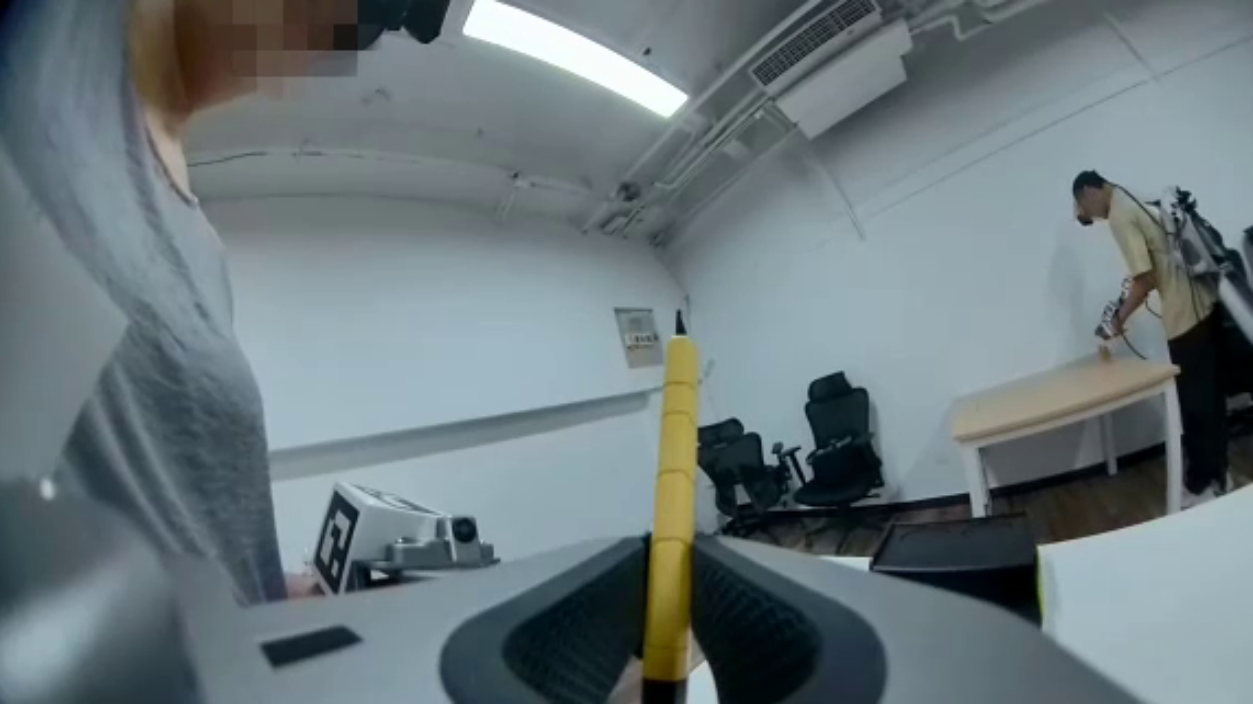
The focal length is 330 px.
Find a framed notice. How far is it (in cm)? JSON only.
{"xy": [641, 343], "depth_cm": 281.0}
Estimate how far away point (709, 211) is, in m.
2.944
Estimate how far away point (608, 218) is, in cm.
280.9
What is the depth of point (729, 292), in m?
2.903
